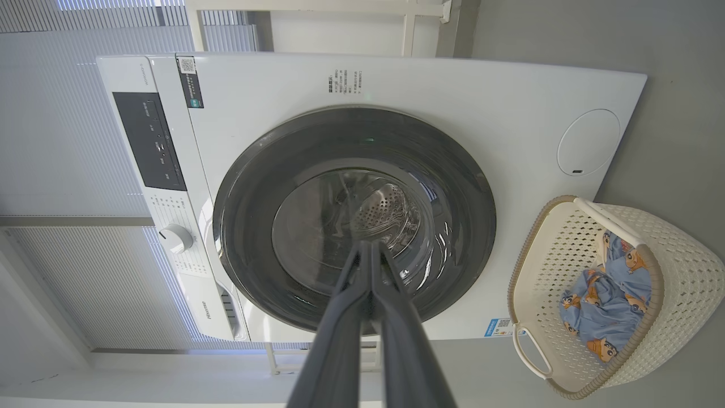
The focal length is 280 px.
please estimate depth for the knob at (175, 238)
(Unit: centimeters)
47.5
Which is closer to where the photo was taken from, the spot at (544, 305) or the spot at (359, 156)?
spot at (359, 156)
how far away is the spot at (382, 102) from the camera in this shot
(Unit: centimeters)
39.3
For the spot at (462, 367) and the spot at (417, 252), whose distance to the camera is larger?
spot at (462, 367)
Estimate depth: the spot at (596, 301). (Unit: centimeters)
44.7
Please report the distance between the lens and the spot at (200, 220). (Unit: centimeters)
47.0
